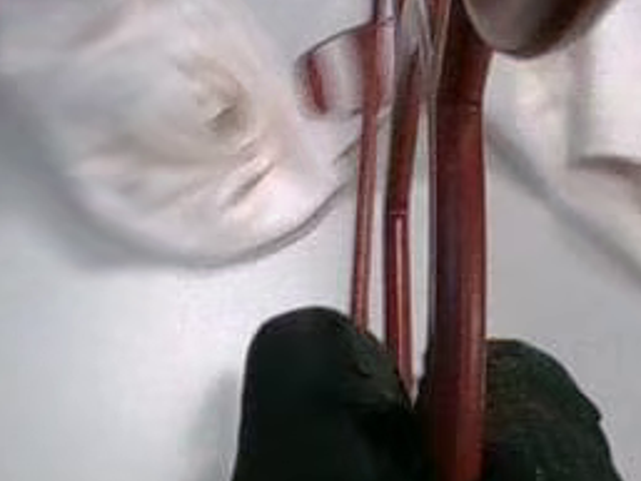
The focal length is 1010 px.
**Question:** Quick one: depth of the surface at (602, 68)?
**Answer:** 415 mm

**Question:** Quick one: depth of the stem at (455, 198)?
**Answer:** 75 mm

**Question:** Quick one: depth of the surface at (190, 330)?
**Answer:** 294 mm

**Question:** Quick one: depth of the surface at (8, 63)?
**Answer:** 293 mm

